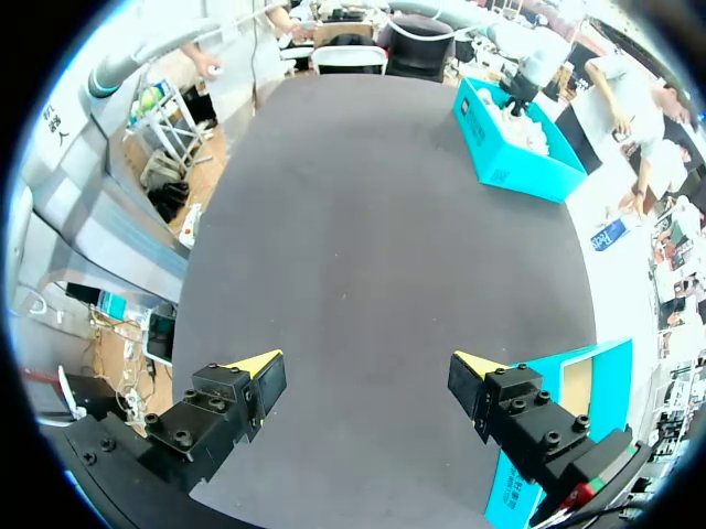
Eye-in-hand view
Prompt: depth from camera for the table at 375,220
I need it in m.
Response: 0.432

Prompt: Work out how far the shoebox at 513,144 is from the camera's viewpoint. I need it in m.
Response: 0.354

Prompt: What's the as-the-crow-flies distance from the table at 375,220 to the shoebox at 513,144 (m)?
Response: 0.335

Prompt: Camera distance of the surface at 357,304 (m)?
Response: 0.377

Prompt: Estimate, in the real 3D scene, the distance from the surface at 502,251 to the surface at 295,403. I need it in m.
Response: 0.481

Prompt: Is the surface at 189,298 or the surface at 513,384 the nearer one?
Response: surface at 513,384

